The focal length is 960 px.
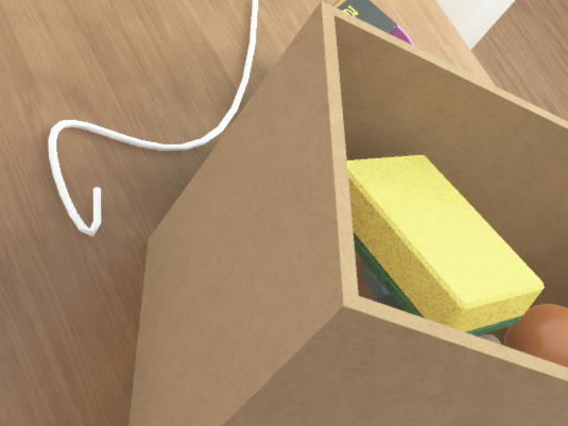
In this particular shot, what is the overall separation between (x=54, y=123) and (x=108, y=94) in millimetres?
60

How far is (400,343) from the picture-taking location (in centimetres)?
39.2

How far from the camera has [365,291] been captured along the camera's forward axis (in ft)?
2.23

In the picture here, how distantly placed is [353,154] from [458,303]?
0.487 feet

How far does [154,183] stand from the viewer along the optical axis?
26.83 inches

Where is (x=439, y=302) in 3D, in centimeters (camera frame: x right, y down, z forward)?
(7.6, 4.4, 47.1)

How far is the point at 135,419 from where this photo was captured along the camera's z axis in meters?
0.55

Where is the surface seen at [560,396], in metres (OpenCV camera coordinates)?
(0.124, 0.082, 0.426)

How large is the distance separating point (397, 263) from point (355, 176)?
5.3cm

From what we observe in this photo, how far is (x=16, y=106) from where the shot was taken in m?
0.66

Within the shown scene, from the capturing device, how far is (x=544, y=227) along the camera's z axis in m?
0.63

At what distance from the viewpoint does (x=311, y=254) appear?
0.41 metres

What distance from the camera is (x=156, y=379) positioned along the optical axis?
1.762 feet

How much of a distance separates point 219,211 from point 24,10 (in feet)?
0.93

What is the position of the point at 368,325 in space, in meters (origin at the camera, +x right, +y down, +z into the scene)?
(0.034, 0.045, 0.382)

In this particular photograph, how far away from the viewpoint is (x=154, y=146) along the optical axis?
0.70m
